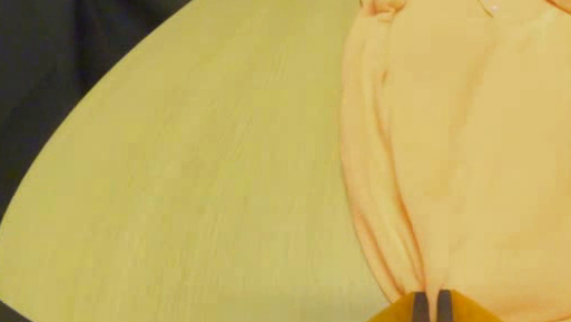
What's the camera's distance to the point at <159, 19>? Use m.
0.909
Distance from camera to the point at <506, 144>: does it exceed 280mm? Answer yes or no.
No.
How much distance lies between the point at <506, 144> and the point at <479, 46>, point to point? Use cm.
15.4
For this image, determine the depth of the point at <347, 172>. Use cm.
21.9
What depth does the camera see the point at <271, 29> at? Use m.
0.447
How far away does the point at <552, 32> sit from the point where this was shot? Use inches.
10.9
